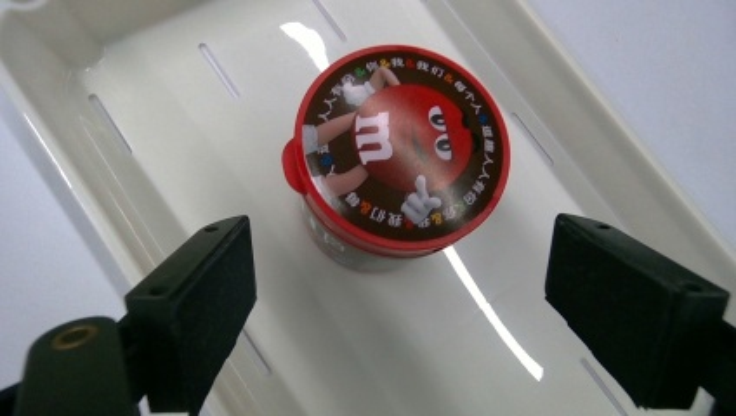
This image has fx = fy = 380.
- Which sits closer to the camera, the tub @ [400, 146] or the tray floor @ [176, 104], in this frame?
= tub
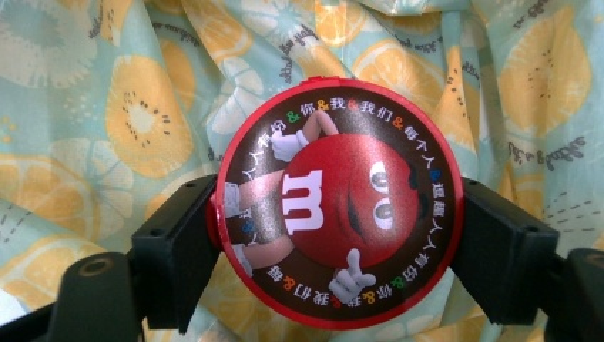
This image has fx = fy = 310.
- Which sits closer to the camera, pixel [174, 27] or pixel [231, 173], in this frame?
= pixel [231, 173]
